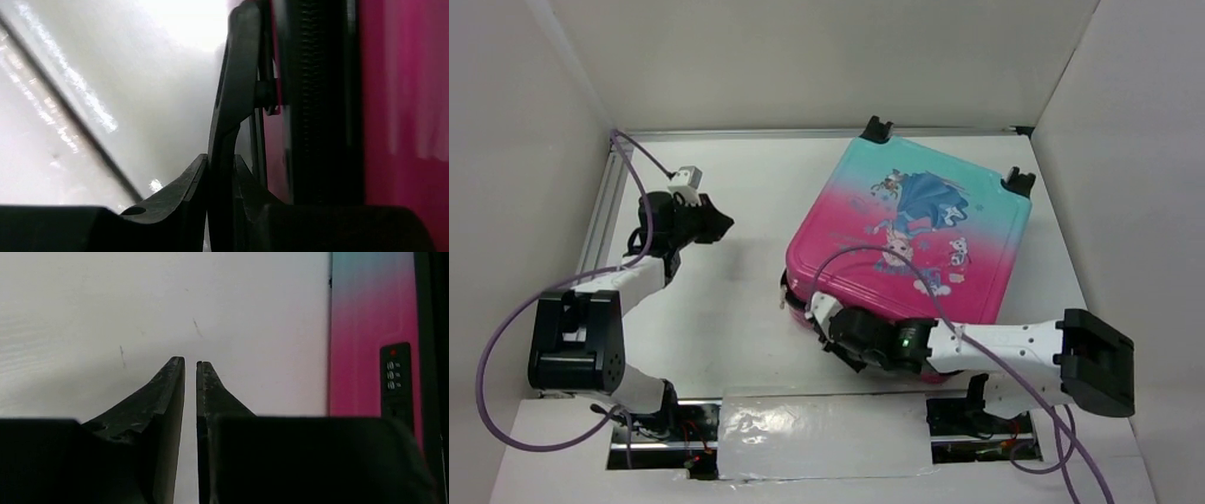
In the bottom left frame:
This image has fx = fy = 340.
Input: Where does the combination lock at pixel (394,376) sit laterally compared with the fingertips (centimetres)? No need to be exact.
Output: 14cm to the right
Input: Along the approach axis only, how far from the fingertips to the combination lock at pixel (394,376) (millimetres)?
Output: 42mm
